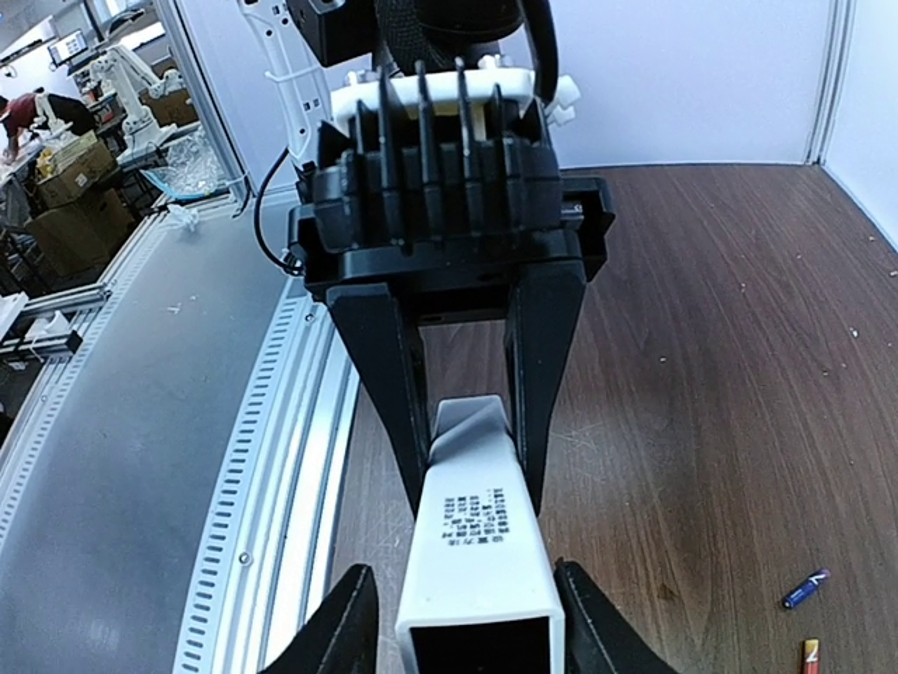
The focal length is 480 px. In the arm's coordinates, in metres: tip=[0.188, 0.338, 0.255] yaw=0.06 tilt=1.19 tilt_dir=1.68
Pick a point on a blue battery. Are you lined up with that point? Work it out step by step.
Blue battery: at (811, 583)
Spot straight below the gripper: (463, 589)
Offset right in the picture ≈ 0.225 m
Offset up in the picture ≈ 0.015 m
Picture right, in the arm's axes = (cos(yaw), sin(yaw)) = (cos(0.06), sin(0.06)) = (0.998, 0.060)
Picture up, in the arm's axes = (-sin(yaw), cos(yaw)) = (-0.060, 0.998)
Move = offset right × picture right + offset up × picture up = 0.225 × (0.998, 0.060) + 0.015 × (-0.060, 0.998) = (0.224, 0.028) m
Target = tip + move = (0.188, 0.338) + (0.224, 0.028) = (0.412, 0.366) m
Length of the move = √(0.224² + 0.028²) = 0.226 m
Lined up (within 0.02 m)? 0.226 ≥ 0.02, so no
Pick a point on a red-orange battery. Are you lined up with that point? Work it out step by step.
Red-orange battery: at (811, 646)
Spot straight below the gripper: (463, 589)
Offset right in the picture ≈ 0.213 m
Offset up in the picture ≈ -0.032 m
Picture right, in the arm's axes = (cos(yaw), sin(yaw)) = (cos(0.06), sin(0.06)) = (0.998, 0.060)
Picture up, in the arm's axes = (-sin(yaw), cos(yaw)) = (-0.060, 0.998)
Move = offset right × picture right + offset up × picture up = 0.213 × (0.998, 0.060) + (-0.032) × (-0.060, 0.998) = (0.214, -0.019) m
Target = tip + move = (0.188, 0.338) + (0.214, -0.019) = (0.402, 0.319) m
Length of the move = √(0.214² + (-0.019)²) = 0.215 m
Lined up (within 0.02 m)? 0.215 ≥ 0.02, so no
